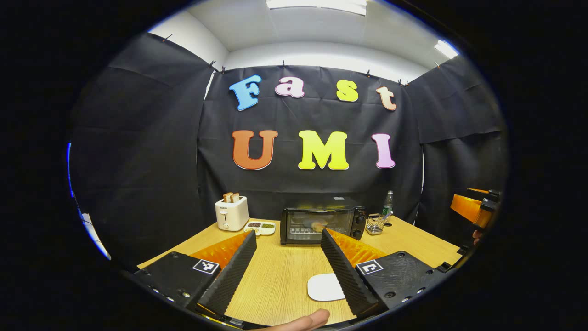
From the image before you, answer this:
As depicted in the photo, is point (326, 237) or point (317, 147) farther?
point (317, 147)

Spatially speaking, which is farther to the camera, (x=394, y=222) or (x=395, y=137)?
(x=395, y=137)

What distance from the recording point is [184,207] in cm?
69.1

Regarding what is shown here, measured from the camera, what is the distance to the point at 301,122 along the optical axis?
0.948 m

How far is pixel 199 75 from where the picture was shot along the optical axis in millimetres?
698

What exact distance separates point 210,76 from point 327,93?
94.7cm

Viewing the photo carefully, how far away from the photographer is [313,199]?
2.184 ft

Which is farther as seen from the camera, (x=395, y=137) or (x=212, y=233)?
(x=395, y=137)

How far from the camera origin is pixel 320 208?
1.640 ft

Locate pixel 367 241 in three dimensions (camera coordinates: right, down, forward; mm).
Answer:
(323, 353, 495)

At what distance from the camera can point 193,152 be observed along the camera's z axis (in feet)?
2.562

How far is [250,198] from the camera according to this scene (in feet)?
2.917

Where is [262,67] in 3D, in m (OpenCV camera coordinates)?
(-0.241, -0.963, 0.937)

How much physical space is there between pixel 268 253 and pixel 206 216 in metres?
0.643

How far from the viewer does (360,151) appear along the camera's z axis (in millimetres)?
921

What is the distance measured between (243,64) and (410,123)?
1572 millimetres

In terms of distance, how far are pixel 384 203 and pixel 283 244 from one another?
593 mm

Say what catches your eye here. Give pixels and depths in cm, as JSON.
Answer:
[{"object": "bench", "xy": [275, 276], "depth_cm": 31.2}]
